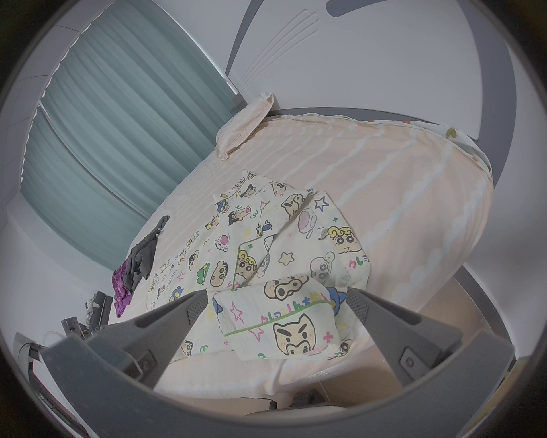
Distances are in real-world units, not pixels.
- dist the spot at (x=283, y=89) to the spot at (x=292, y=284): 69 centimetres
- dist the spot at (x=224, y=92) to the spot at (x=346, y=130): 154 centimetres
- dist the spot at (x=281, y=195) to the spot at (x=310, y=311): 20 centimetres
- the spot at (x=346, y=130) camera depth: 31 centimetres
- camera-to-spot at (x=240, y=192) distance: 40 centimetres
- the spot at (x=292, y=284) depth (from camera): 14 centimetres
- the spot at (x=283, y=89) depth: 48 centimetres
